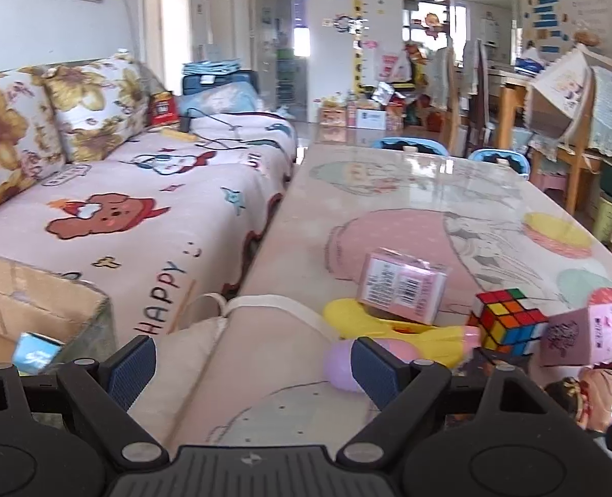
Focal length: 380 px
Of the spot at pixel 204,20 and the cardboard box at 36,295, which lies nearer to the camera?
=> The cardboard box at 36,295.
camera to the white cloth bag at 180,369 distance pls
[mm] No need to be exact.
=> 250 millimetres.
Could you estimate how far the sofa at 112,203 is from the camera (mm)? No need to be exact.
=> 775 millimetres.
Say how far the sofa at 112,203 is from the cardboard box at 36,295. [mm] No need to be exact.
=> 603 millimetres.
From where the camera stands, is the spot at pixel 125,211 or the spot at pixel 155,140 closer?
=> The spot at pixel 125,211.
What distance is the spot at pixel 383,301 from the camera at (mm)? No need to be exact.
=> 289 millimetres.
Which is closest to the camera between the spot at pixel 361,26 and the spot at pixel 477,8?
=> The spot at pixel 361,26.
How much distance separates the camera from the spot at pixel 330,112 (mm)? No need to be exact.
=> 3743 millimetres.
